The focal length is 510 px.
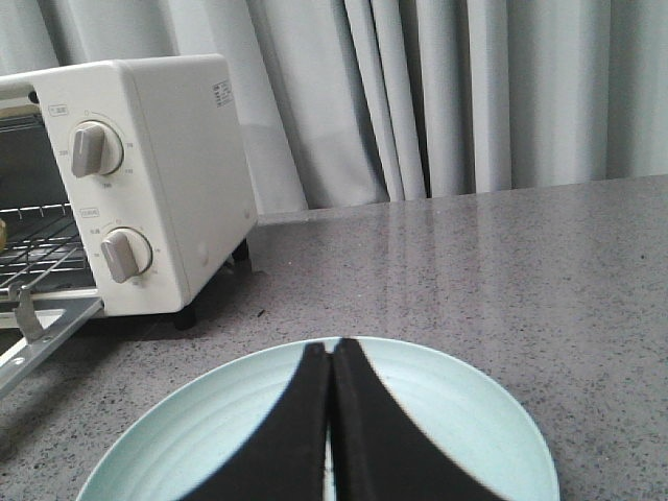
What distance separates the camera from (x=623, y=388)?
10.91 inches

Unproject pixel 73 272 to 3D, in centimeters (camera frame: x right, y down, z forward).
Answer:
(-24.3, 3.1, 47.4)

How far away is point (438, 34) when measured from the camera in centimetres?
63.1

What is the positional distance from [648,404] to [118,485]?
26.4 cm

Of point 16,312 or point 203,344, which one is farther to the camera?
point 203,344

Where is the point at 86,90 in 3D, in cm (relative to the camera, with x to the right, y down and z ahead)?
(-16.3, -9.6, 33.3)

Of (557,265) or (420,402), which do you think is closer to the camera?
(420,402)

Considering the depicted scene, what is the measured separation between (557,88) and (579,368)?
1.459 feet

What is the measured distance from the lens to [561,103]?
2.095ft

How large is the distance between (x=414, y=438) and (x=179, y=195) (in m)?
0.345

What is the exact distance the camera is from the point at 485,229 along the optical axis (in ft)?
1.751

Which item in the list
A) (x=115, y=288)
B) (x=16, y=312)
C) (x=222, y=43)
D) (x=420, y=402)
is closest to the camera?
(x=420, y=402)

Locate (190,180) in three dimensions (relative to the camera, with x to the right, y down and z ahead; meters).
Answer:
(-0.117, -0.047, 0.406)

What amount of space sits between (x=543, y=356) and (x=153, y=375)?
0.258 m

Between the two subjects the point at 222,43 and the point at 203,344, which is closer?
the point at 203,344

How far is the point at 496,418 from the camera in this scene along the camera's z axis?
24.0 centimetres

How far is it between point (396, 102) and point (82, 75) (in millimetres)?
405

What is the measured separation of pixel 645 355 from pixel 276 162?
0.498 metres

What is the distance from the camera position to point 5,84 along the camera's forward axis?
1.148 ft

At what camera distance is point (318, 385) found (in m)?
0.091

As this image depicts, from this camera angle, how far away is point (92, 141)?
0.330m

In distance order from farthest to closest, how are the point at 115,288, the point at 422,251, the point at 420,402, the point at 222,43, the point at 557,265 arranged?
the point at 222,43
the point at 422,251
the point at 557,265
the point at 115,288
the point at 420,402

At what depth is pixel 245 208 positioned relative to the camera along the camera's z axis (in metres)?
0.525
